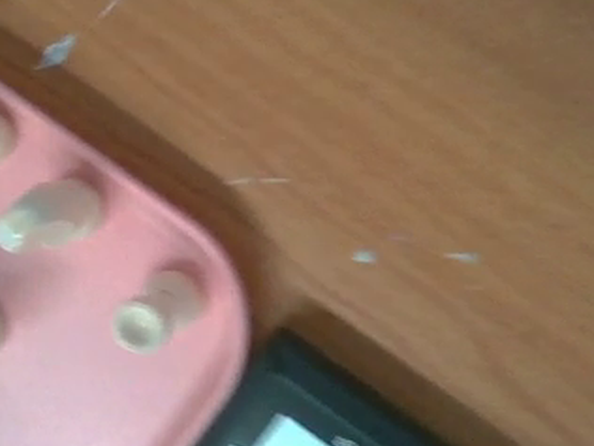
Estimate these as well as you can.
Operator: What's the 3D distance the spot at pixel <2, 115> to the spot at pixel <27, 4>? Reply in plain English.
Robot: About 3.2 cm apart.
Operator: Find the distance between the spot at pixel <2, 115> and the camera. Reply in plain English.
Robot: About 19.9 cm.
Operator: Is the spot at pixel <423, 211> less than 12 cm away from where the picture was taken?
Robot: No.
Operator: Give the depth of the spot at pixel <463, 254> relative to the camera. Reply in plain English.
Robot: The camera is 19.3 cm from the spot at pixel <463, 254>.
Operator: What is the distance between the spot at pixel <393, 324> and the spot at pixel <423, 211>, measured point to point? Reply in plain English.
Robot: Around 3.1 cm.
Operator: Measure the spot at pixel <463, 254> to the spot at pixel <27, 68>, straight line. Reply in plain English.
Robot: Best guess: 12.9 cm.
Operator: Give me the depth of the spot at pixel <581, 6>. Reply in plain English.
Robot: Roughly 18.2 cm from the viewpoint.
